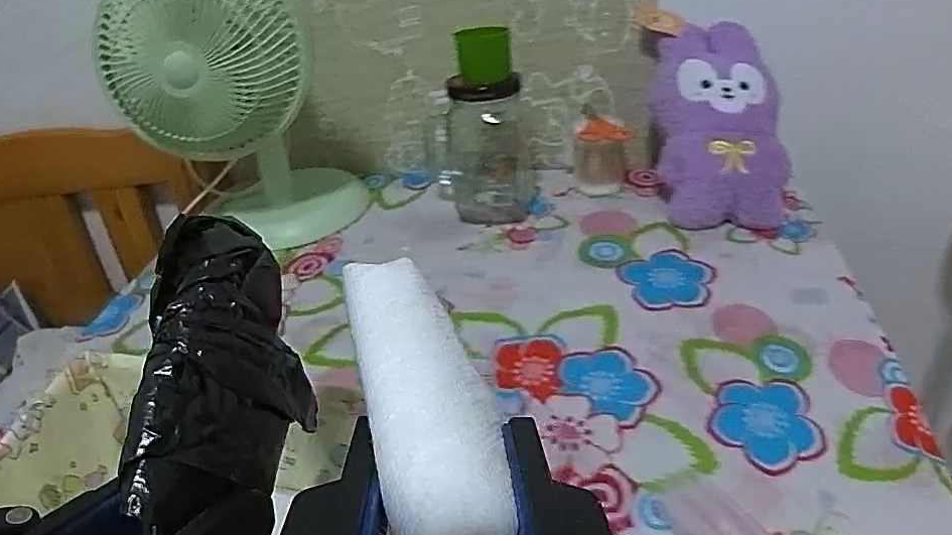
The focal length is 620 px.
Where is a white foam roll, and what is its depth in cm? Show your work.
Position in the image: (422, 386)
Edges: (379, 479), (506, 454)
Apparent size = √((506 - 379)² + (479 - 454)²) = 129 px
Physical size ≈ 2.1 cm
Distance from the camera = focal length · physical size / apparent size = 620 · 2.1 / 129 = 10.1 cm
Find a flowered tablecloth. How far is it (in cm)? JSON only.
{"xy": [729, 356], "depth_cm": 41.1}
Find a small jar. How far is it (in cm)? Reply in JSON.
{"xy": [598, 154], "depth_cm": 61.8}
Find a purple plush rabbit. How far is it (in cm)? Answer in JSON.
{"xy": [719, 128], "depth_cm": 53.5}
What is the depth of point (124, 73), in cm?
50.1
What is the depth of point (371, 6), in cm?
65.9
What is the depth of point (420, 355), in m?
0.114
